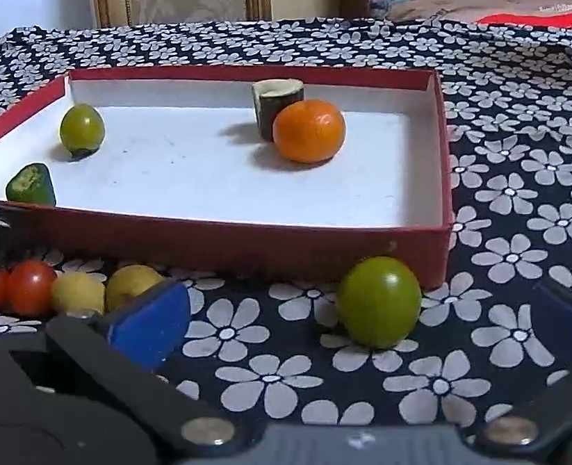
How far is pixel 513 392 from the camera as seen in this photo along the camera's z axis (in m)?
0.165

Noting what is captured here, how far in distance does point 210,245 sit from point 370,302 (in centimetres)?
8.4

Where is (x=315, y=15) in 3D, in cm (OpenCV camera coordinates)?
(6.9, -56.7, 127.7)

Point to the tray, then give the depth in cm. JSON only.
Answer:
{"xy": [251, 235], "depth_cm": 22.4}

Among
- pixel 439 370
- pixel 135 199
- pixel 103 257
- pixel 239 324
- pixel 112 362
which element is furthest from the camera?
pixel 135 199

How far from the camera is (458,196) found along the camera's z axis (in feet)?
0.920

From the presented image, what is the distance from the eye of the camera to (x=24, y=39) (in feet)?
2.346

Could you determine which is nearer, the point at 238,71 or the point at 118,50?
the point at 238,71

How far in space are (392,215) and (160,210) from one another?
0.130 metres

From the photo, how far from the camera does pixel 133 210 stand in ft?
0.967

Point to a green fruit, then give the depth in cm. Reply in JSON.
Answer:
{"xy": [379, 301], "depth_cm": 18.5}

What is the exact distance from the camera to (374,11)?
1.149m

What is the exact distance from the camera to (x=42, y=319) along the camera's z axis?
22.1 centimetres

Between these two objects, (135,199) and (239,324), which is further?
(135,199)

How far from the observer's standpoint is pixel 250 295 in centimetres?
23.2

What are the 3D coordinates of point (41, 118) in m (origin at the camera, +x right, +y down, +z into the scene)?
(-0.208, -0.087, 0.393)

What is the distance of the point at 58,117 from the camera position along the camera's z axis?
410 millimetres

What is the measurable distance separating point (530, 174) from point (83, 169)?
29.5 centimetres

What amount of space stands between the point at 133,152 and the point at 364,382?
24.7 centimetres
